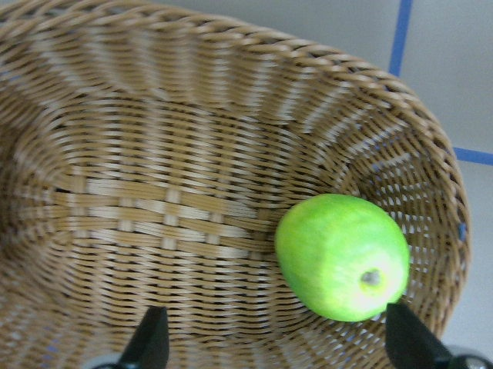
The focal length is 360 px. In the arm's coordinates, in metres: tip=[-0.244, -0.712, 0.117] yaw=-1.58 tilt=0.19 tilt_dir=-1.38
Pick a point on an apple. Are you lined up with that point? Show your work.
Apple: pixel (343, 257)
Where the gripper would land: (238, 254)
Gap right in the image ≈ 0.053 m
Gap up in the image ≈ 0.010 m
Image right, in the arm's axes = (cos(yaw), sin(yaw)) = (cos(-1.58), sin(-1.58)) = (-0.009, -1.000)
Image up, in the arm's axes = (-sin(yaw), cos(yaw)) = (1.000, -0.009)
Move = gap right * image right + gap up * image up = 0.053 * (-0.009, -1.000) + 0.010 * (1.000, -0.009) = (0.010, -0.053) m
Target = tip + move = (-0.244, -0.712) + (0.010, -0.053) = (-0.234, -0.765) m
Length of the move = sqrt(0.010^2 + (-0.053)^2) = 0.054 m
Lined up (within 0.02 m)? 0.054 >= 0.02, so no
